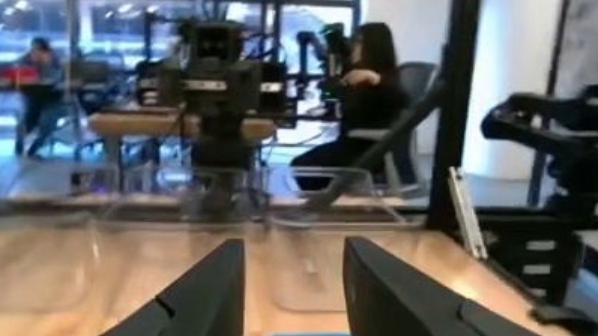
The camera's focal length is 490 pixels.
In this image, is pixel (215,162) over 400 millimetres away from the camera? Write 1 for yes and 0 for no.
1
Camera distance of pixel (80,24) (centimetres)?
393.9 centimetres
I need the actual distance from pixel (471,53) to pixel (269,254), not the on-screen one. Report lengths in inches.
17.0 inches
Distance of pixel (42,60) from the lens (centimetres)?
380.2 centimetres
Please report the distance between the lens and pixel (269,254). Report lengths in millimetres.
686 millimetres
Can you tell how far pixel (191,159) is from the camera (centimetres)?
75.0 centimetres
